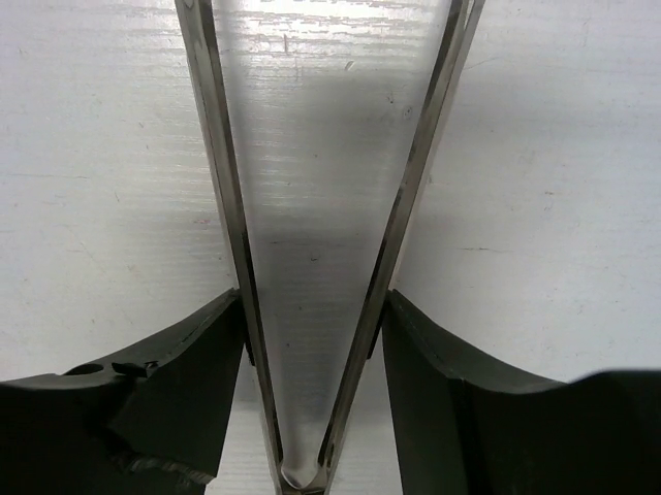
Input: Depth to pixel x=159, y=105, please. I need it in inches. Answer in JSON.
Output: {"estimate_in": 5}
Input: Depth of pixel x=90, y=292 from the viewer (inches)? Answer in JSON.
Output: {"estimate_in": 6}
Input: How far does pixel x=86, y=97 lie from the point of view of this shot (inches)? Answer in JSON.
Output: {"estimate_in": 5}
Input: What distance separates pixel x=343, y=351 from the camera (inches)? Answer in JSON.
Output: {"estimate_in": 6}
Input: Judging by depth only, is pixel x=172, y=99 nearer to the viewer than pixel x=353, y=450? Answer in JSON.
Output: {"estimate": true}
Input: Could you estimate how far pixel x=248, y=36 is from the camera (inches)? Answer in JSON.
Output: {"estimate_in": 5}
